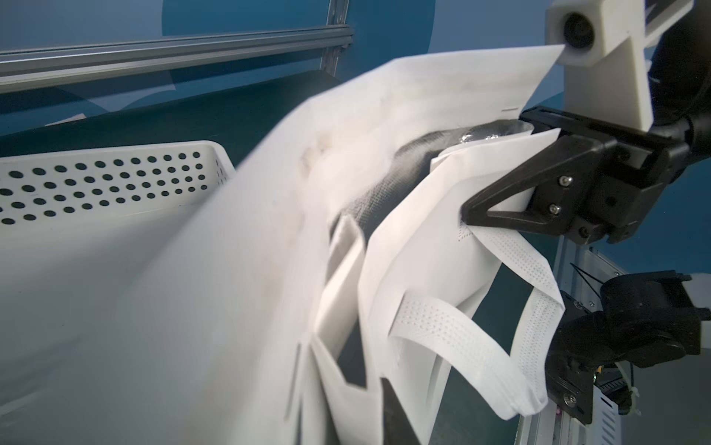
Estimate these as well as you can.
- L/R of the white perforated basket seen at column 97, row 207 w.r.t. gripper: left
- the white perforated basket seen at column 97, row 207 along-axis offset from fingertips: 19.7 cm
